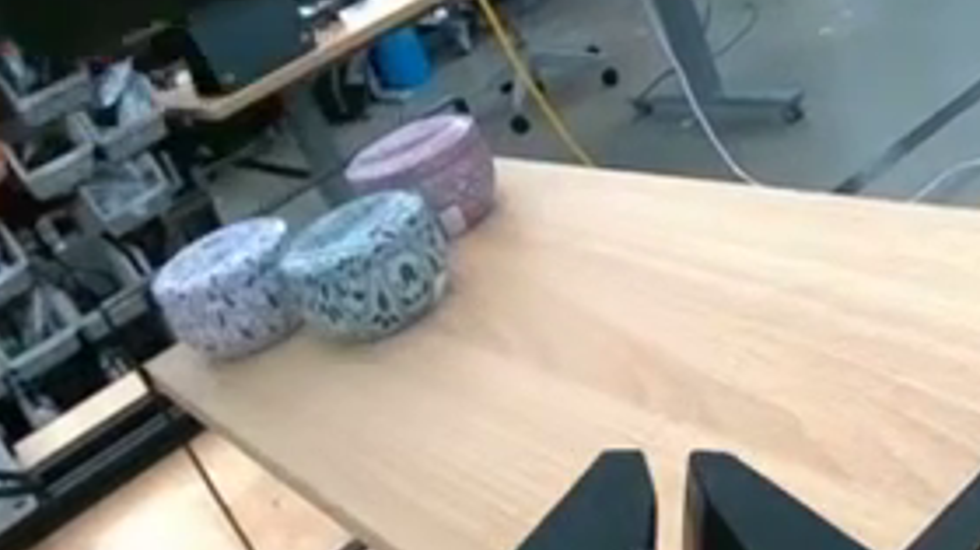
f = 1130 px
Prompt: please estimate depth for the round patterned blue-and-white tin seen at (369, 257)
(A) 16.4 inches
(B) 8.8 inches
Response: (A)

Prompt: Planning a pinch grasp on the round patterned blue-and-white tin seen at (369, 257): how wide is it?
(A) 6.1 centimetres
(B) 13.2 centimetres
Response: (A)

